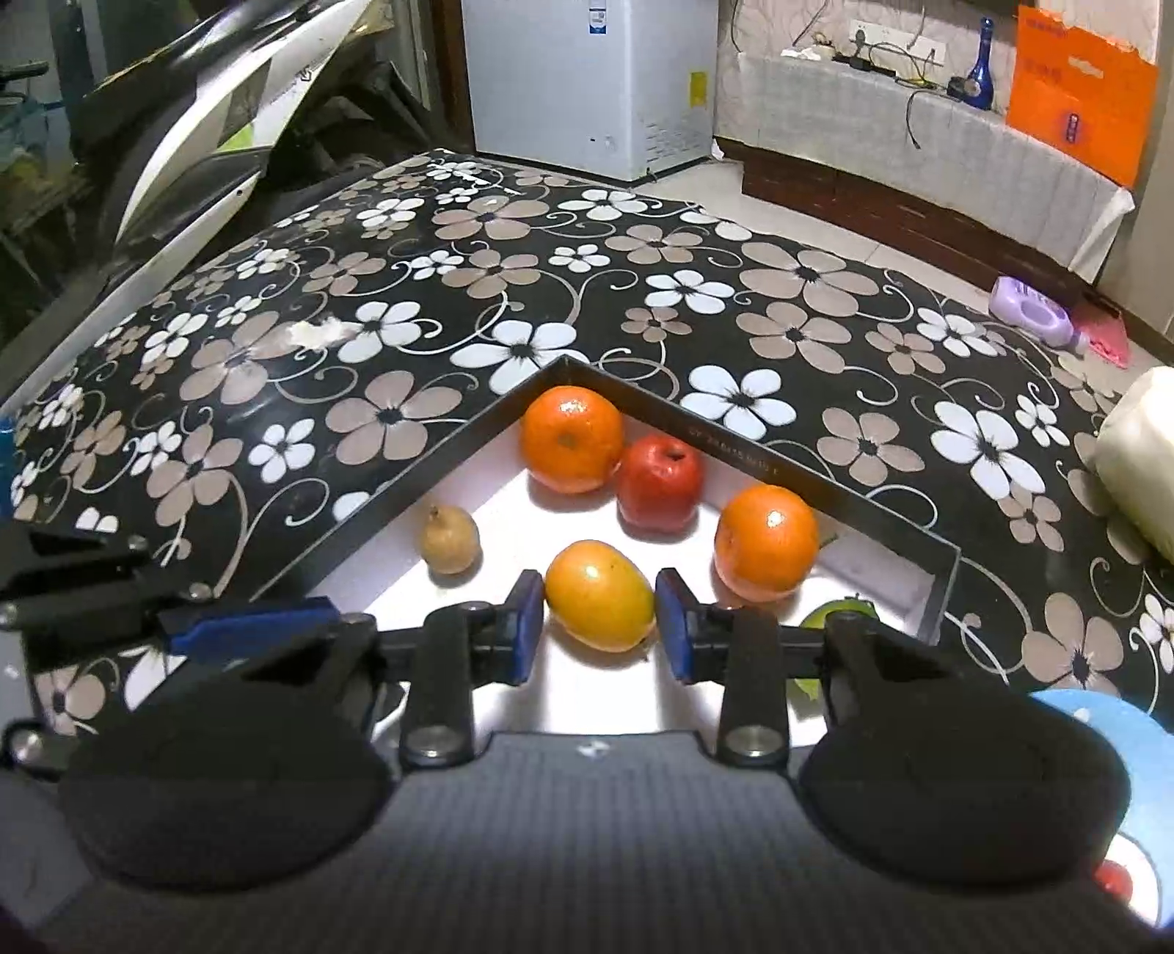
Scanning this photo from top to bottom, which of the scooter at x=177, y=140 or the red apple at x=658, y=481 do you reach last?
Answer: the red apple
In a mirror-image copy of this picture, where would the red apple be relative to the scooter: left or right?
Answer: left
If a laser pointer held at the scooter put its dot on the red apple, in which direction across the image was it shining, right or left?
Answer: right
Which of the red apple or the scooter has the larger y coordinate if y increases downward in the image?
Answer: the red apple
